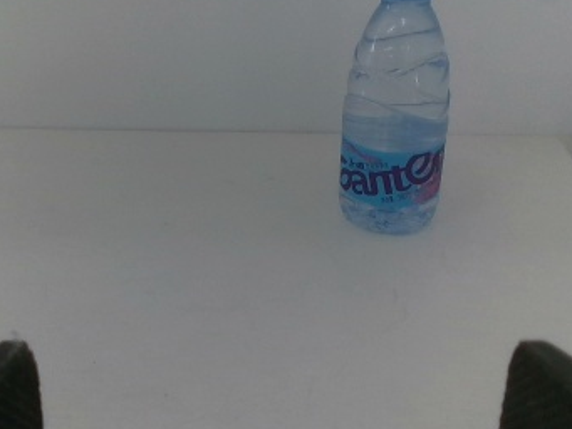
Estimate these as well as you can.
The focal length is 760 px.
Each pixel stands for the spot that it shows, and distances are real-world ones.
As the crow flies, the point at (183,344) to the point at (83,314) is 6.4 cm.
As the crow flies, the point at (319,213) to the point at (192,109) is 17.5 cm.
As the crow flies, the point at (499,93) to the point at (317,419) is 36.8 cm.
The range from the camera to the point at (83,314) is 41.6 cm.
